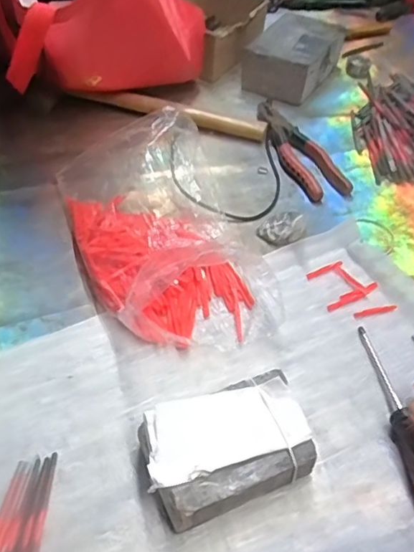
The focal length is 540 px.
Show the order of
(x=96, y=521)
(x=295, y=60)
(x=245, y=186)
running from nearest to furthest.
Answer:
(x=96, y=521) < (x=245, y=186) < (x=295, y=60)

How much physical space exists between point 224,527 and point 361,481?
0.117m

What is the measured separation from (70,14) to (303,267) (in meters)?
0.356

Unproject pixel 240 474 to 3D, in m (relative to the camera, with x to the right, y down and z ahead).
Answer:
(0.025, 0.144, 0.385)

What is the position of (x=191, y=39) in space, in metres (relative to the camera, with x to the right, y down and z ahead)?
(-0.021, -0.322, 0.768)

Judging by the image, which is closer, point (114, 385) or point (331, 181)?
point (114, 385)

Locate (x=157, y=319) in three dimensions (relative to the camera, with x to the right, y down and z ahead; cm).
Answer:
(-4.7, 4.2, 51.6)

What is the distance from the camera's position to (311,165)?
27.70 inches

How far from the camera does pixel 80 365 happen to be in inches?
18.82

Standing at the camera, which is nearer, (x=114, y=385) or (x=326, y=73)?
(x=114, y=385)

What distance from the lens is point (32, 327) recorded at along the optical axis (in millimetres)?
519

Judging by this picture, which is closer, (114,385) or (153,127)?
(114,385)

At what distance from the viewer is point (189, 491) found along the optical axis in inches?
14.75

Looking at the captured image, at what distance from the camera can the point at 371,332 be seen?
0.525m

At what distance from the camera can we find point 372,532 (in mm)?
395

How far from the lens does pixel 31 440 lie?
43.2cm

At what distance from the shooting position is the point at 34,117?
746 mm

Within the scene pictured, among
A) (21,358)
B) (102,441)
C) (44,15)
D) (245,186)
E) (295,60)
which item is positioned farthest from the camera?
(295,60)

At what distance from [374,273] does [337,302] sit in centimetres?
6.0

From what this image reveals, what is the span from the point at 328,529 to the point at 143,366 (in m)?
0.206

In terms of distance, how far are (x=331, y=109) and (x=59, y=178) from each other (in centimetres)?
41.7

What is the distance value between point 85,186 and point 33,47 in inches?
5.85

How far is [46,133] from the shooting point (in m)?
0.730
